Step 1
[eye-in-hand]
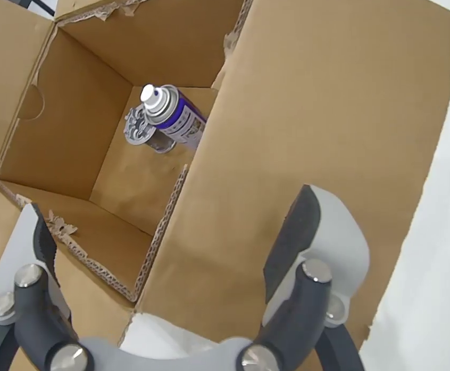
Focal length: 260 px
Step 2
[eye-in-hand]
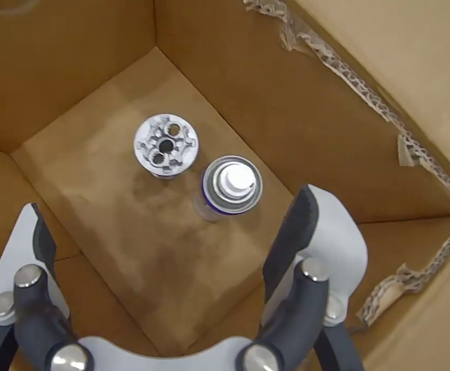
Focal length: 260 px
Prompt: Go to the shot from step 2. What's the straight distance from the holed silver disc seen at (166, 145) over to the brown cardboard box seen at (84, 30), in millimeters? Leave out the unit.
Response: 126

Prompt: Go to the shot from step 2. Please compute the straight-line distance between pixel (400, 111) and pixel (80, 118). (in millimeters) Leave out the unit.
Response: 291

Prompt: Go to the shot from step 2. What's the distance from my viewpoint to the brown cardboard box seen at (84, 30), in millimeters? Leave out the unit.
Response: 202

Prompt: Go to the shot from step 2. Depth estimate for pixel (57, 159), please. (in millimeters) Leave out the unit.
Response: 262

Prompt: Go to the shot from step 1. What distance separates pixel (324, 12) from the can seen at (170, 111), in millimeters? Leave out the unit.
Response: 151

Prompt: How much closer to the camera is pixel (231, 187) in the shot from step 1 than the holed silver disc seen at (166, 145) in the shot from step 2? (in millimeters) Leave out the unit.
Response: 84

